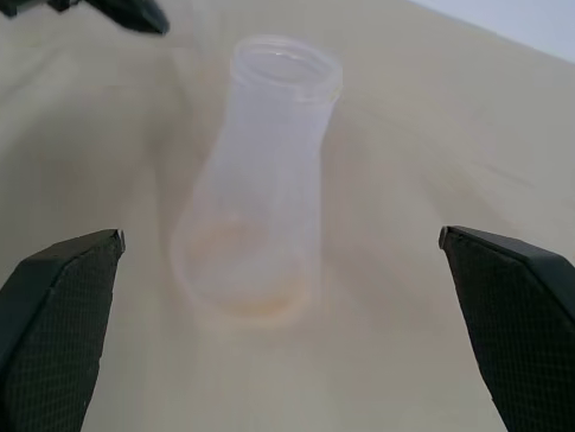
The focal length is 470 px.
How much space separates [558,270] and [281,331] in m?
0.18

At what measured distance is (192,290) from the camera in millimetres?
252

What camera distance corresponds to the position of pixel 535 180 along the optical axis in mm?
399

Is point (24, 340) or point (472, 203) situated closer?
point (24, 340)

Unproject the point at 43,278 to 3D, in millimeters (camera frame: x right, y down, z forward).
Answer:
(-37, 9, 68)

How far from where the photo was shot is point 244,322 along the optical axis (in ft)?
0.80

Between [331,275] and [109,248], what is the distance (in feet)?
0.62

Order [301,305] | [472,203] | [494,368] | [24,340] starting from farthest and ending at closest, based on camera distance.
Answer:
[472,203] → [301,305] → [494,368] → [24,340]

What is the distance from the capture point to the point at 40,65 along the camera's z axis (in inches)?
15.58

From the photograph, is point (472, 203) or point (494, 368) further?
point (472, 203)

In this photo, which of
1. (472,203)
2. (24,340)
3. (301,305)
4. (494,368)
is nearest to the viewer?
(24,340)

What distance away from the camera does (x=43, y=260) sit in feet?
0.24

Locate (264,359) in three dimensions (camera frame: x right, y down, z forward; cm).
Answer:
(-1.1, 7.0, 22.8)

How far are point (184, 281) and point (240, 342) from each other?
1.88 inches

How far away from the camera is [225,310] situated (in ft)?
0.81

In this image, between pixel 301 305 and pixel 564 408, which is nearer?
pixel 564 408

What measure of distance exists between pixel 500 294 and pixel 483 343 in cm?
1.2

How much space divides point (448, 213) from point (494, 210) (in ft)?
0.14

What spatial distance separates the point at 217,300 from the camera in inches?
9.81

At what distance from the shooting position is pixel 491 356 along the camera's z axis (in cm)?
8.4

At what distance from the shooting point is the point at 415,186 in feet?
1.18

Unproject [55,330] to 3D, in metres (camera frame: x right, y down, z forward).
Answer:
(-0.033, 0.016, 0.065)
